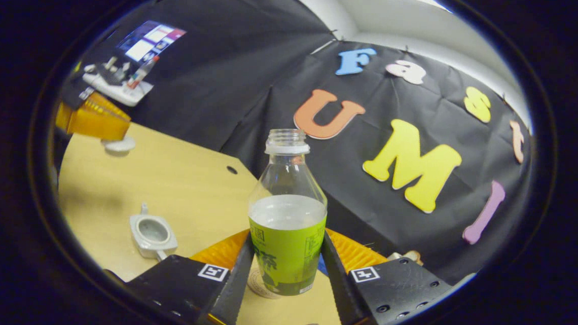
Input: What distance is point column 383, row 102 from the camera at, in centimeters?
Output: Depth: 68.8 centimeters.
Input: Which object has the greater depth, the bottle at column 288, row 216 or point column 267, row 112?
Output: I'd go with point column 267, row 112.
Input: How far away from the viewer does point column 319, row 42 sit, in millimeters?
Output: Its depth is about 1110 millimeters.
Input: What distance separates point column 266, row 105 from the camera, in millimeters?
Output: Somewhere near 1021 millimeters.
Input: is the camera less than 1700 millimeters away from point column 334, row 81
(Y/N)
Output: Y
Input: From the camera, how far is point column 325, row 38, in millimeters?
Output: Its depth is about 1127 millimeters.
